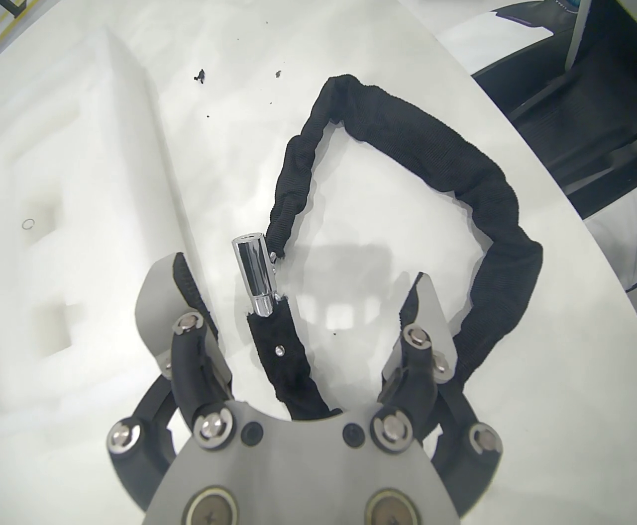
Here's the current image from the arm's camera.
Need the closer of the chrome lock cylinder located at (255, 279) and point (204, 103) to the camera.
It looks like the chrome lock cylinder located at (255, 279) is nearer.
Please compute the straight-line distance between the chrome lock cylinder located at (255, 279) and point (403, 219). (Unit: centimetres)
Straight line: 10.7 centimetres.
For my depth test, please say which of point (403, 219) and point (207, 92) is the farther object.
Point (207, 92) lies farther out.
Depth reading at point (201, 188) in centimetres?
Looks like 19.3 centimetres.
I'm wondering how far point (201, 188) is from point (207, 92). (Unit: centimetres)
About 9.5 centimetres apart.
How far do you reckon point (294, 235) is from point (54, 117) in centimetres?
Somewhere around 24.6 centimetres.
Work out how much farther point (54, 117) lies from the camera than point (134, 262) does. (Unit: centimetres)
By about 4.3 centimetres.
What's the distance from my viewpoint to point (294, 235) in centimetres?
I'd estimate 17.4 centimetres.
